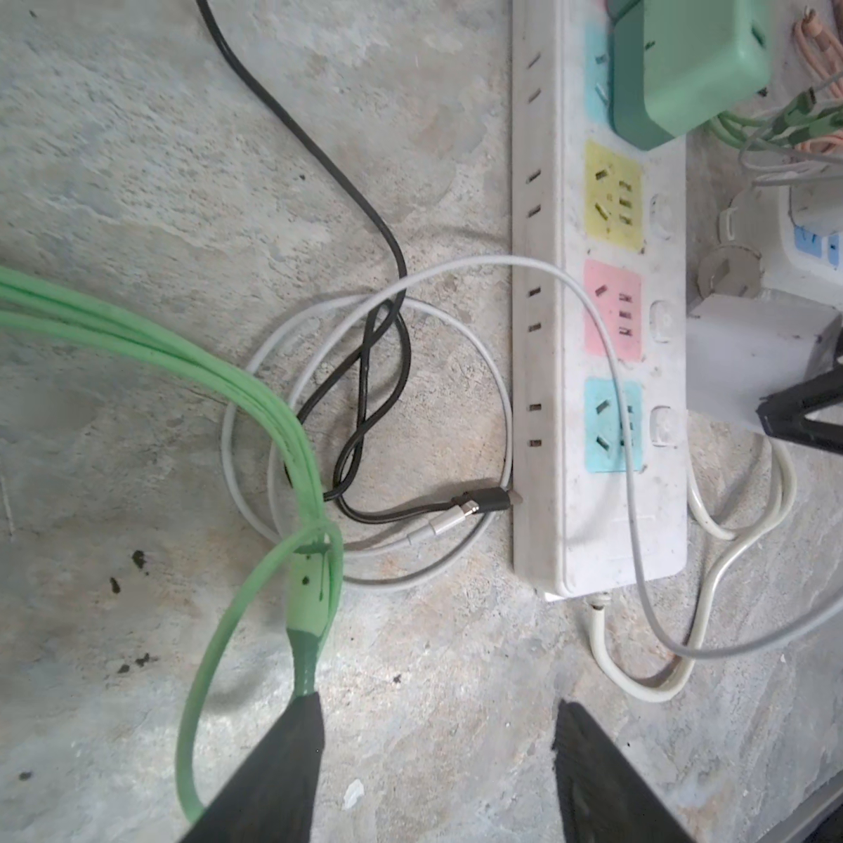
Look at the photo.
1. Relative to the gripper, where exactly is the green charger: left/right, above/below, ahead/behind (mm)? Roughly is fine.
Right by 87 mm, up by 124 mm, forward by 136 mm.
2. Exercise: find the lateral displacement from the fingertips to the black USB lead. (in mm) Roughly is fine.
Right by 17 mm.
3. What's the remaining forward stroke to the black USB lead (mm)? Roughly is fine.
95 mm.
